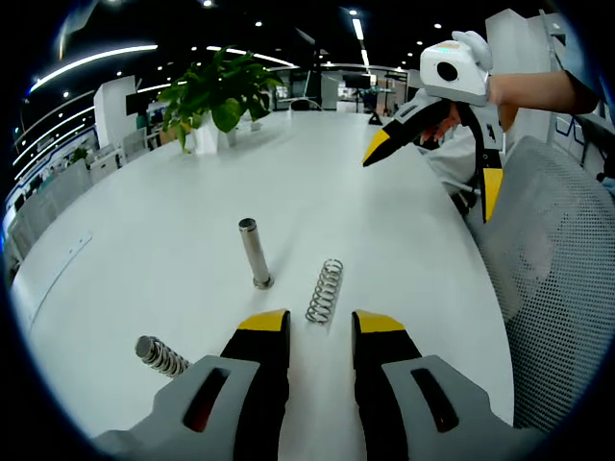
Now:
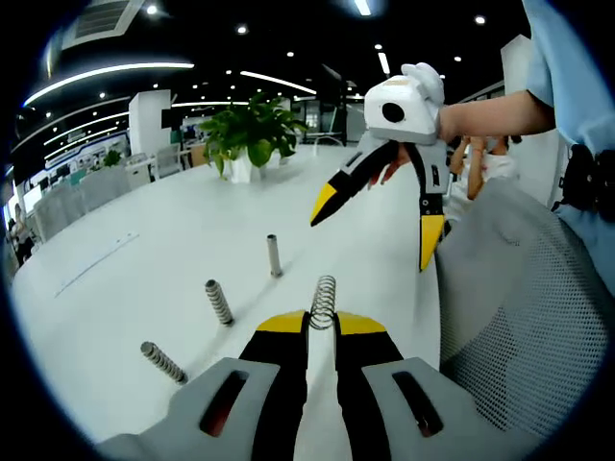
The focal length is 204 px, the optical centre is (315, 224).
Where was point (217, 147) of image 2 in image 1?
[178, 116]
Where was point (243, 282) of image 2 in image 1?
[214, 304]
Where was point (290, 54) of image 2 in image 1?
[259, 23]
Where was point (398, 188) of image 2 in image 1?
hidden
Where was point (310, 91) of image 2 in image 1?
[280, 61]
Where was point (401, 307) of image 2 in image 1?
[457, 313]
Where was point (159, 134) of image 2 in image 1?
[125, 122]
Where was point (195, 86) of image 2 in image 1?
[160, 68]
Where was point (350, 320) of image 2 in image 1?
on the gripper
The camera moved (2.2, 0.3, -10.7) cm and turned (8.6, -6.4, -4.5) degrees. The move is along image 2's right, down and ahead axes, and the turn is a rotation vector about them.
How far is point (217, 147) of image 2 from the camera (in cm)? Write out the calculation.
Match in image 1: (178, 116)
Lens distortion: too large to triangulate
Estimated depth ≈ 60.4 cm
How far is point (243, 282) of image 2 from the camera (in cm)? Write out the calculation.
Match in image 1: (214, 304)
Lens distortion: too large to triangulate
Estimated depth ≈ 24.2 cm
